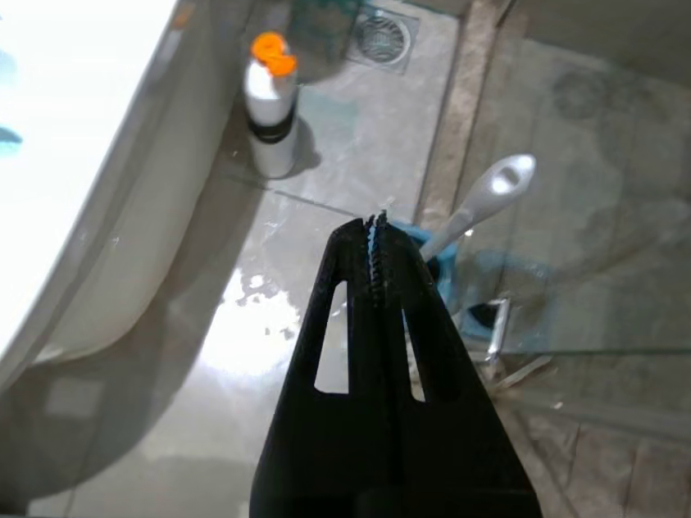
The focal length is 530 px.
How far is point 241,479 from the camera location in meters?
0.70

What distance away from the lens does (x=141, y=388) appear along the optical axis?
702 millimetres

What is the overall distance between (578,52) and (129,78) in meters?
0.70

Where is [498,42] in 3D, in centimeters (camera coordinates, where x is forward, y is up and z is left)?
(79.4, 31.8, -22.4)

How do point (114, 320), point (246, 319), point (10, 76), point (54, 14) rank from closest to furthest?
point (54, 14) < point (10, 76) < point (114, 320) < point (246, 319)

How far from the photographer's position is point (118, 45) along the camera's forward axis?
1.164 ft

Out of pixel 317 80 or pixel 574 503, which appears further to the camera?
pixel 317 80

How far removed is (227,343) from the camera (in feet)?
2.37

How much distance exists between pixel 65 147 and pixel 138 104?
0.06 metres

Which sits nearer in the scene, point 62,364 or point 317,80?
point 62,364

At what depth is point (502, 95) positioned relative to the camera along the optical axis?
786 mm

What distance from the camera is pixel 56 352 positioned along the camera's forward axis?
2.019ft

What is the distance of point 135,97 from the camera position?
0.35 meters

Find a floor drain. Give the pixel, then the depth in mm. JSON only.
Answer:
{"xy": [381, 38], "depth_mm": 838}

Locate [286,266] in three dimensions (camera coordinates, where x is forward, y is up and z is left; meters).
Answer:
(0.750, -0.011, 0.084)

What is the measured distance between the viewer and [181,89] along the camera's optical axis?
568mm

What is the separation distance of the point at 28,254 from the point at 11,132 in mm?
272

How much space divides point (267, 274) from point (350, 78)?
327mm
